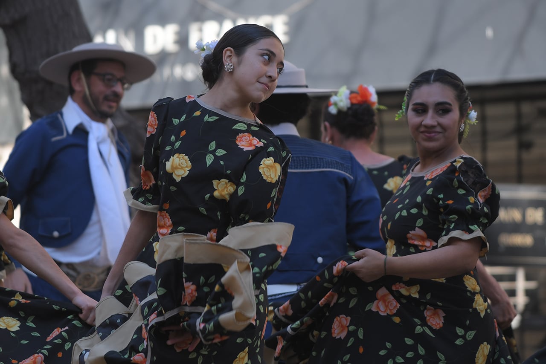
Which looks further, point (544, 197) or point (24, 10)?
point (544, 197)

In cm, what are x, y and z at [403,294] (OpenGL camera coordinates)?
(45, -39, -516)

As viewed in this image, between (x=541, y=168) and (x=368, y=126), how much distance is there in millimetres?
9299

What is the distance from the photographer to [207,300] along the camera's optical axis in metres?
4.06

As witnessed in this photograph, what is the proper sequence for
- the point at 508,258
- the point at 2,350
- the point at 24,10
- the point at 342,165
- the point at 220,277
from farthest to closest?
the point at 508,258 → the point at 24,10 → the point at 342,165 → the point at 2,350 → the point at 220,277

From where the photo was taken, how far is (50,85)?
1026cm

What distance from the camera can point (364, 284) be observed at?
532 cm

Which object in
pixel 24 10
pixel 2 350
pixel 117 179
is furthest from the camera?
pixel 24 10

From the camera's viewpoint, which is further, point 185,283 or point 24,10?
point 24,10

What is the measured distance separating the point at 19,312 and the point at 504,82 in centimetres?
1132

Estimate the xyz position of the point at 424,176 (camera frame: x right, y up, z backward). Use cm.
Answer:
(54, 2, -538)

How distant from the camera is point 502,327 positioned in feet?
19.9

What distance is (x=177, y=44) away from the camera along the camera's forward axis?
17578mm

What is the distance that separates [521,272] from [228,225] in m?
13.1

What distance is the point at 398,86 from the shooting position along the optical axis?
1630 cm

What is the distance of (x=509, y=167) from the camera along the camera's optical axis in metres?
17.3

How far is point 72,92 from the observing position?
8.43 m

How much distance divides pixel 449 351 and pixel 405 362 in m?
0.15

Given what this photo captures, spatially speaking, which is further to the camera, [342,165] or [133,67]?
[133,67]

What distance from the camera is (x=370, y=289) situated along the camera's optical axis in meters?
5.29

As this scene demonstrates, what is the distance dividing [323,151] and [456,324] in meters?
1.76

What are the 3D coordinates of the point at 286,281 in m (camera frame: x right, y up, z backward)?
(0.06, -0.42, -6.35)

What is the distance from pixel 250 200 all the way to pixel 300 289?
4.63 ft
